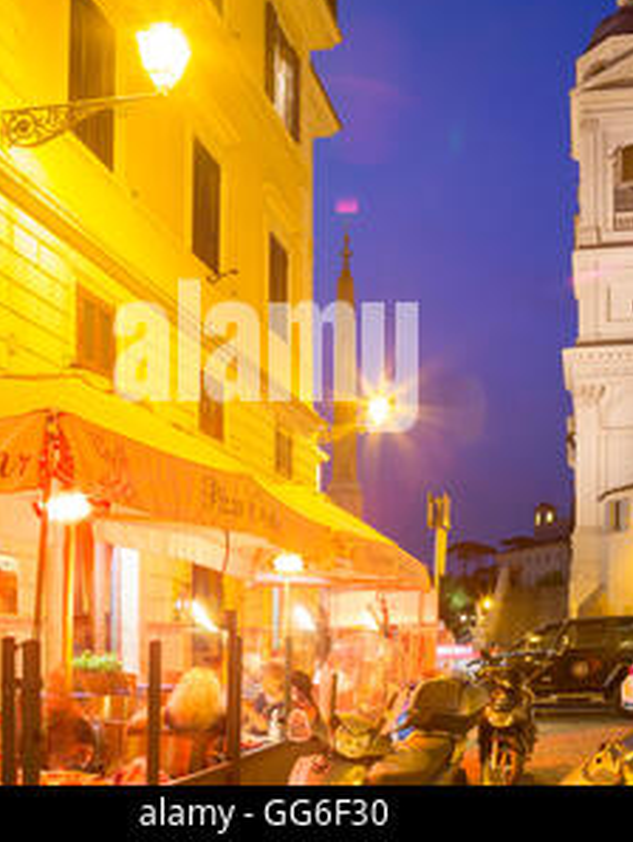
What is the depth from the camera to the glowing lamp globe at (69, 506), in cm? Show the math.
Opposite edges: (44, 508), (94, 508)
Physical size parallel to the image plane ≈ 33.3 cm
Size in pixels = 94 - 44 = 50 px
Focal length ≈ 1280 px
Depth = focal length * physical size / size in pixels = 1280 * 33.3 / 50 = 852.5 cm
